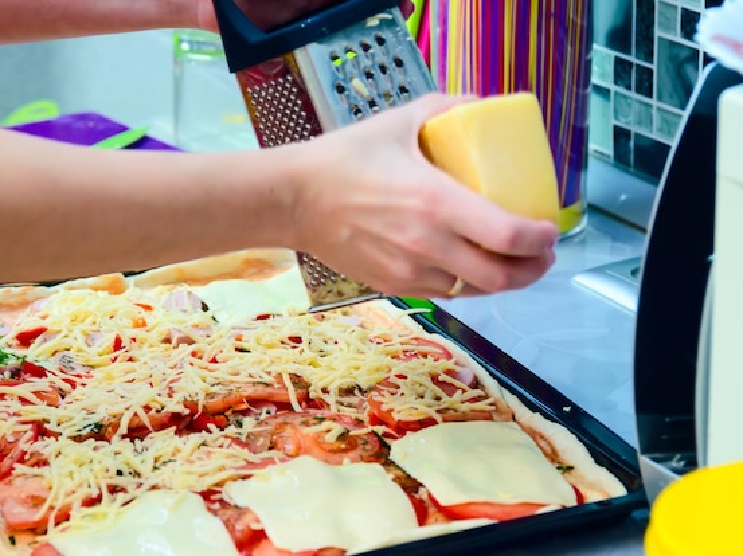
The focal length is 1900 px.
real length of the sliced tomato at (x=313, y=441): 7.9 cm.
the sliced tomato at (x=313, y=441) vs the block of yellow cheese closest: The block of yellow cheese.
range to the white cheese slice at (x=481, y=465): 109.1 cm.
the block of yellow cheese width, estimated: 7.2 cm.
